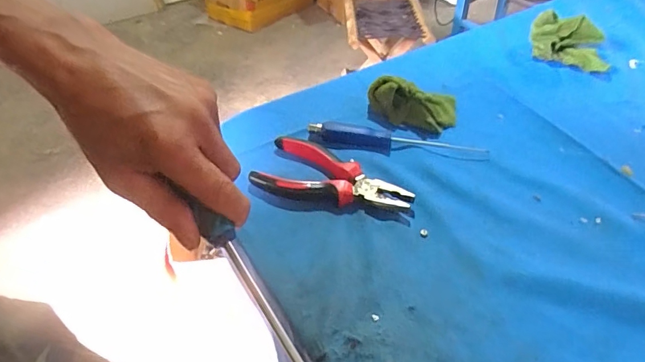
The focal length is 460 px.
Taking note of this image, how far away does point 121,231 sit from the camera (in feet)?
4.612

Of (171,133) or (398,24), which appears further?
(398,24)

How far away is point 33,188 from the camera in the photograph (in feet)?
4.497

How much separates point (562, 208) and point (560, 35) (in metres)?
0.320

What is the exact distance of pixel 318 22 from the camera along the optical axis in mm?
2161

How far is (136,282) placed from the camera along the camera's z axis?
1419mm

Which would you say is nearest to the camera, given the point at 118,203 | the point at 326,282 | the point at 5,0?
the point at 5,0

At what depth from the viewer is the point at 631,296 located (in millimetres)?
357

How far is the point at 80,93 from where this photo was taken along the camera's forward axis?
269 mm

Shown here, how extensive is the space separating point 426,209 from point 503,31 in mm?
381

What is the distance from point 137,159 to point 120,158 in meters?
0.012

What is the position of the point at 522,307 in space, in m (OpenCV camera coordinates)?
(0.158, 0.100, 0.357)

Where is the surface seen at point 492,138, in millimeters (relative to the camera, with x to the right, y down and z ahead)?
(190, -47, 505)

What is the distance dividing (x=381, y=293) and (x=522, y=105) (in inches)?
12.91

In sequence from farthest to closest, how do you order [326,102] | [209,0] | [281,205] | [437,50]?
[209,0], [437,50], [326,102], [281,205]

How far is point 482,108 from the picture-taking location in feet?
1.805

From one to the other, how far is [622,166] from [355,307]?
0.326m

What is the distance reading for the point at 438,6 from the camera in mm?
2306

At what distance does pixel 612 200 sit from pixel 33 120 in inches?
67.59

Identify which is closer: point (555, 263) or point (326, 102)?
point (555, 263)

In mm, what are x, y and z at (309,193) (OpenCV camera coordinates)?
(-12, 12, 440)

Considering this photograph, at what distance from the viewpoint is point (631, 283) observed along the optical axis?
366 mm

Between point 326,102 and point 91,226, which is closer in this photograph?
point 326,102
